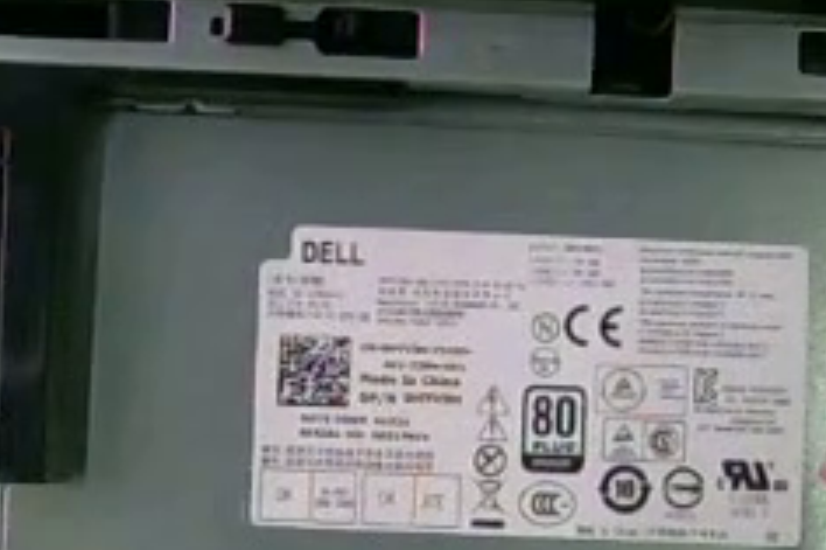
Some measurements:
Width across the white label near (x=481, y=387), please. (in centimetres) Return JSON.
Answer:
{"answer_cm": 4.2}
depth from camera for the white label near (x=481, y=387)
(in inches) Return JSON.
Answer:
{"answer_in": 7.7}
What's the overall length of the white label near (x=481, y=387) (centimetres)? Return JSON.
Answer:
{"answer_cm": 7.7}
